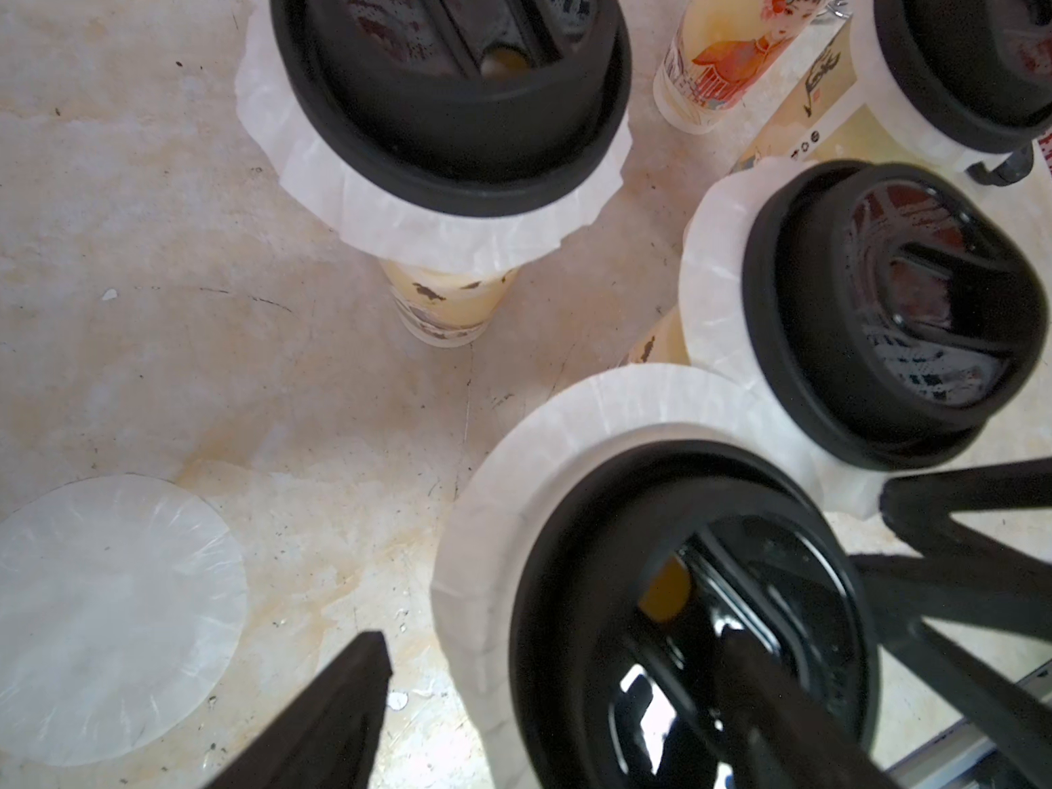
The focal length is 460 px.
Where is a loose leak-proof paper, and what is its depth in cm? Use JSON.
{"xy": [95, 621], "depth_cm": 21.5}
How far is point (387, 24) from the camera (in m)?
0.097
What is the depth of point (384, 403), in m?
0.265
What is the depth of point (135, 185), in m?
0.252
